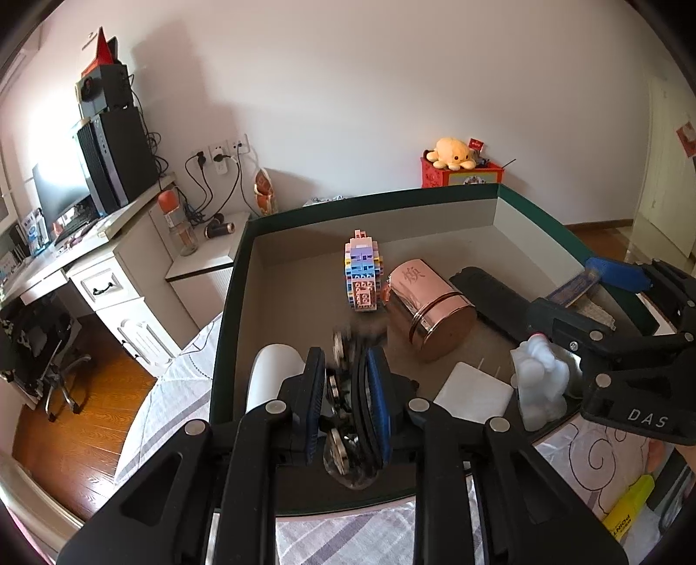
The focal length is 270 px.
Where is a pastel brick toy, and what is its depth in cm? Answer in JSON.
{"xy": [363, 278], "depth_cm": 17.4}
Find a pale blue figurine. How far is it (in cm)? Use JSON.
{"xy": [540, 383], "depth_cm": 9.3}
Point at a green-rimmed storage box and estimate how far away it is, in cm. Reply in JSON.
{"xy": [238, 290], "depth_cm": 17.5}
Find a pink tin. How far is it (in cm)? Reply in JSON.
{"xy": [429, 313], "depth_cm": 14.6}
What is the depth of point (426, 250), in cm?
25.5
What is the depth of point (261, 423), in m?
0.067
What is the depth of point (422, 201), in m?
0.251
